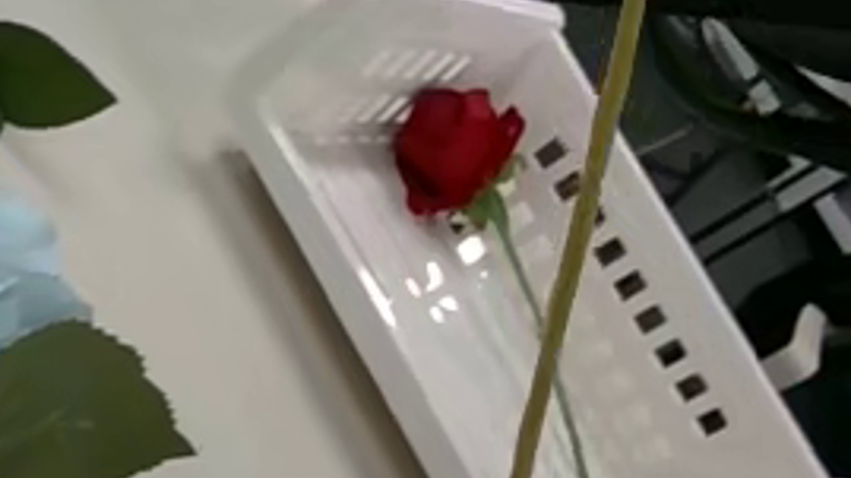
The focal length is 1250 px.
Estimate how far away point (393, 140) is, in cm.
76.4
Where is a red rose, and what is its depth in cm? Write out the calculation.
Location: (460, 147)
Opposite edges: (412, 211), (485, 89)
Span in the image = sqrt((485 - 412)^2 + (211 - 89)^2) = 142 px
True span: about 8.6 cm
Distance = focal length * true span / span in the image = 1250 * 8.6 / 142 = 75.7 cm
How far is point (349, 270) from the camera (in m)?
0.611
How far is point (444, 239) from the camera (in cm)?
78.1
